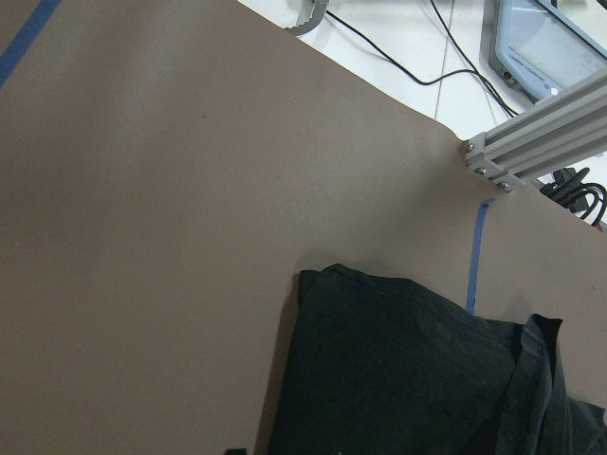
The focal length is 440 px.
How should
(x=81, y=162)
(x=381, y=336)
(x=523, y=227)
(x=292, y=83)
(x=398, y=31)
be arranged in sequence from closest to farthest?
1. (x=81, y=162)
2. (x=381, y=336)
3. (x=292, y=83)
4. (x=523, y=227)
5. (x=398, y=31)

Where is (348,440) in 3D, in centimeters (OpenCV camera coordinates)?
(3.1, 14.4, 30.3)

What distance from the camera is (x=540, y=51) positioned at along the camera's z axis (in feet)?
2.412

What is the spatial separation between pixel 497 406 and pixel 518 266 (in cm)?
14.2

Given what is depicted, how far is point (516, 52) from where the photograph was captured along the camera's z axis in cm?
70.0

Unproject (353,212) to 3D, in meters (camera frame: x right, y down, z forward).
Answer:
(0.041, -0.014, 0.366)

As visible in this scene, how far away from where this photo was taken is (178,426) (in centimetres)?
26.4

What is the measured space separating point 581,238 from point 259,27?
427 millimetres

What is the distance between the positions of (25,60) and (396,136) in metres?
0.296

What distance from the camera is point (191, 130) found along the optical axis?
0.318m

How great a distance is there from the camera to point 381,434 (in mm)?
316

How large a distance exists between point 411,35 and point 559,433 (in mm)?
523

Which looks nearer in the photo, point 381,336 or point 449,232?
point 381,336

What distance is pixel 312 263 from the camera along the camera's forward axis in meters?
0.336

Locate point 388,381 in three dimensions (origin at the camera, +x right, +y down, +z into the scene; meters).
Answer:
(0.064, 0.115, 0.334)

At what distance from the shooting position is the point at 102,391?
25.0cm

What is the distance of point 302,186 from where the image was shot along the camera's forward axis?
0.350 meters

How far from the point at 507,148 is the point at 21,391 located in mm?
412

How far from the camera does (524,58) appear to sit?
707 millimetres

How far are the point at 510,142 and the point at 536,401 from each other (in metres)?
0.231

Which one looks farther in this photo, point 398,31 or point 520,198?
point 398,31

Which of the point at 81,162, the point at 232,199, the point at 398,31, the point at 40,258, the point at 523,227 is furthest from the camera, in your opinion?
the point at 398,31
